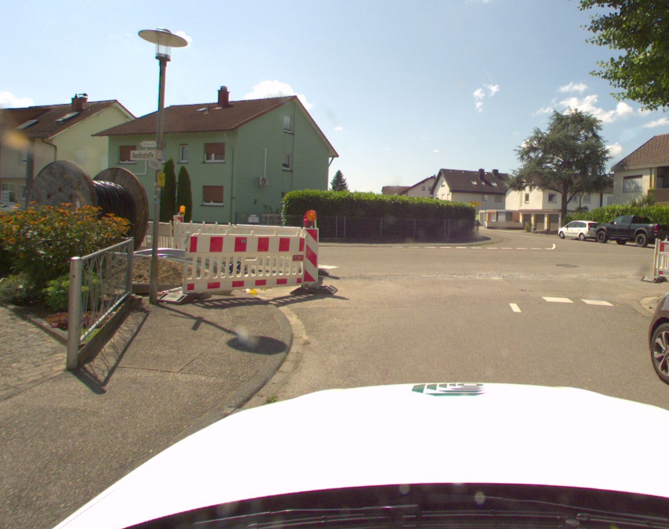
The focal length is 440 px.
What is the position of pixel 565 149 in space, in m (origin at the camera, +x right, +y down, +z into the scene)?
(21.91, -10.69, 37.19)

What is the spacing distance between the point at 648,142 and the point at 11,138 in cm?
5655

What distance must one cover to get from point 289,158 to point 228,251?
26367 mm

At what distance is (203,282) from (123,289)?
122 centimetres

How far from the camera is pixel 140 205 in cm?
1262

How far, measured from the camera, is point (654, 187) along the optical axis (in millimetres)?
32495

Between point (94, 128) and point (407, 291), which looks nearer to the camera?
point (407, 291)

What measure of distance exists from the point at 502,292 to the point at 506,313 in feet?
5.93

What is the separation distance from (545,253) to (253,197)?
66.1ft

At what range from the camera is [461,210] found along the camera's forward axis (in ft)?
90.6

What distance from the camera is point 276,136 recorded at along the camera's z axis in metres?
31.8

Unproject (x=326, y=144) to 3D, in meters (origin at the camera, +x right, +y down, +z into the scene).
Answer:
(-0.43, -9.79, 36.68)

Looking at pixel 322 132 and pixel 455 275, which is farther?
pixel 322 132

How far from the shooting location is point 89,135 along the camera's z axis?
41.6 m

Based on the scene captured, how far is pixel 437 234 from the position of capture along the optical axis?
2537 centimetres

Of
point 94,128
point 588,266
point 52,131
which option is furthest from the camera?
point 94,128

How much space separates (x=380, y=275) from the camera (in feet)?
35.1

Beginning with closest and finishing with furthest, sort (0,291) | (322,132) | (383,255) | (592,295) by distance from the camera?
(0,291) → (592,295) → (383,255) → (322,132)

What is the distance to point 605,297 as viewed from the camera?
801 centimetres

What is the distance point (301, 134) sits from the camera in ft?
111

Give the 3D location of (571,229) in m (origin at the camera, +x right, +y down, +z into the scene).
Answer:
(19.12, -2.60, 32.05)

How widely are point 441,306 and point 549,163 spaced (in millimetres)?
43279

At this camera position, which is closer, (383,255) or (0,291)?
(0,291)
